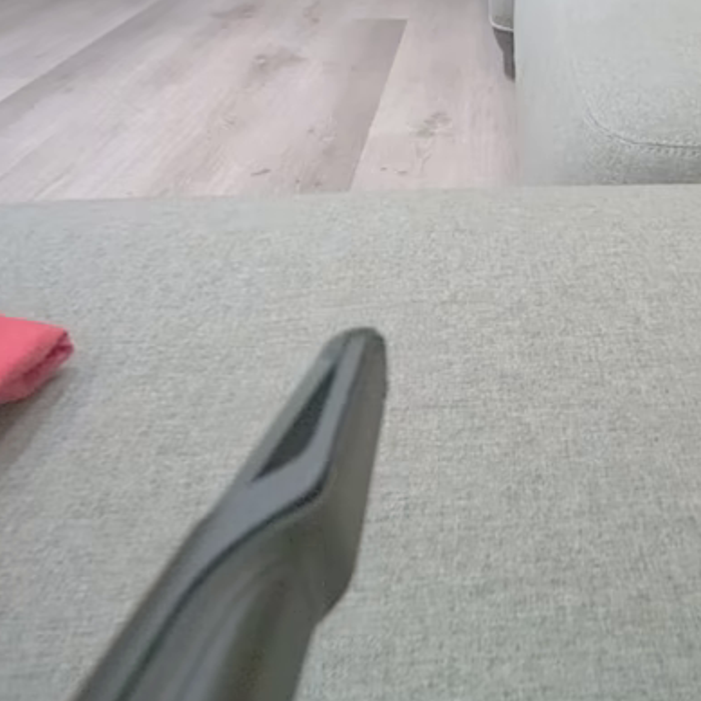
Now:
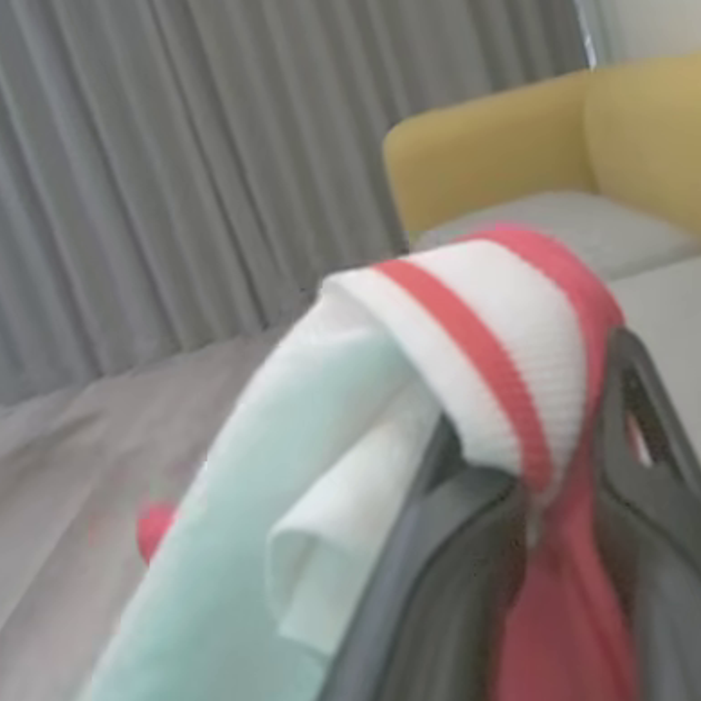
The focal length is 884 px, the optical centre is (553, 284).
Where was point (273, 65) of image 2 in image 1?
out of view
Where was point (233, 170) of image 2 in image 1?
out of view
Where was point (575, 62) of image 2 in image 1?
out of view
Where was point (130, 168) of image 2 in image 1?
out of view
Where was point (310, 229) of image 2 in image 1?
out of view
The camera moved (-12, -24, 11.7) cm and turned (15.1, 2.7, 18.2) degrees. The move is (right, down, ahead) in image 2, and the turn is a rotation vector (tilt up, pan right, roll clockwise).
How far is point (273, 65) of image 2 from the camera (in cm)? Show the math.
Match in image 1: out of view, so can't triangulate
Depth ≈ 329.4 cm
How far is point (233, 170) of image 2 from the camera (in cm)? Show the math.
Match in image 1: out of view, so can't triangulate
Depth ≈ 332.3 cm
